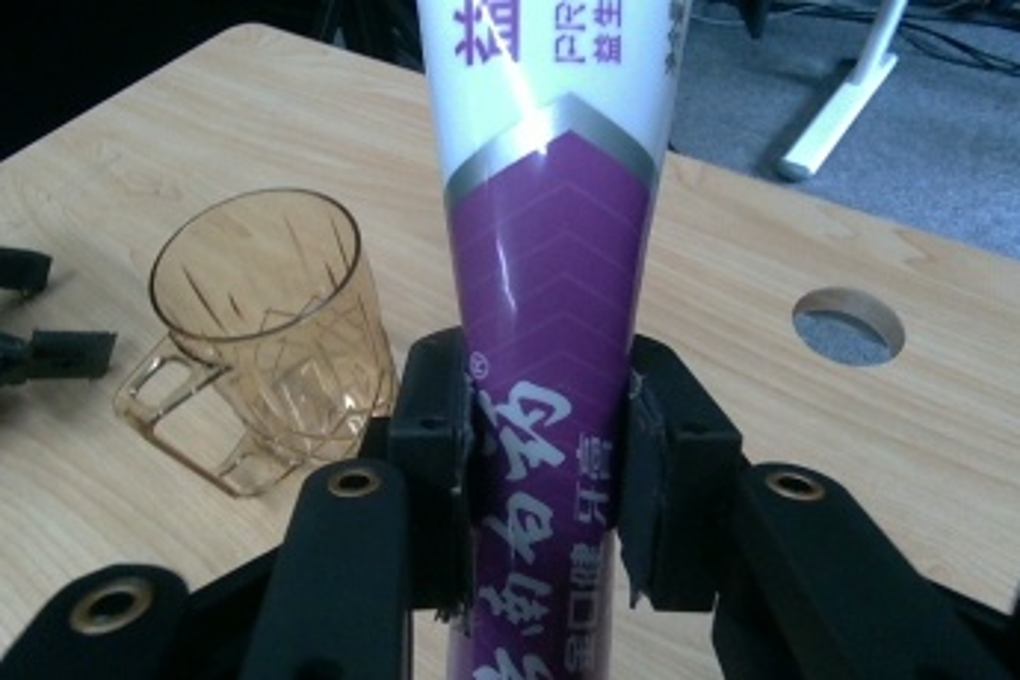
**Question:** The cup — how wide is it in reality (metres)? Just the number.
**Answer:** 0.091

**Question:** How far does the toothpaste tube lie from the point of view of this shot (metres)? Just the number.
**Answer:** 0.073

